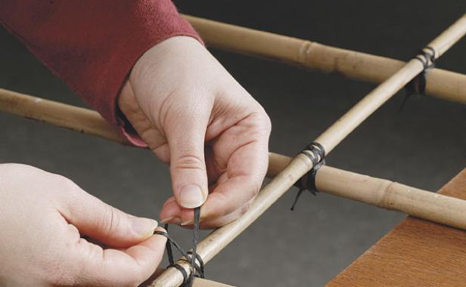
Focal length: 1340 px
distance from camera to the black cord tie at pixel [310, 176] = 79.7 cm
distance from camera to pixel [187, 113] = 74.1 cm
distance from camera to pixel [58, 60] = 86.0 cm
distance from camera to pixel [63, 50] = 85.2 cm
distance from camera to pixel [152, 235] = 68.4 cm
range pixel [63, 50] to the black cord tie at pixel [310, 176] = 18.1 cm
